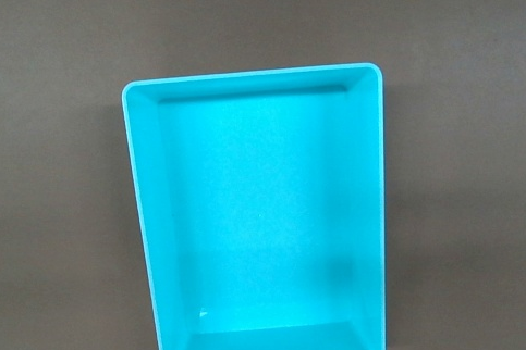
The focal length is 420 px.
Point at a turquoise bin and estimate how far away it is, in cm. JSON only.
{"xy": [258, 163], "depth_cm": 44.1}
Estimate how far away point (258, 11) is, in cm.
40.8
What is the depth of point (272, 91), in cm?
42.3
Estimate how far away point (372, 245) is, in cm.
39.5
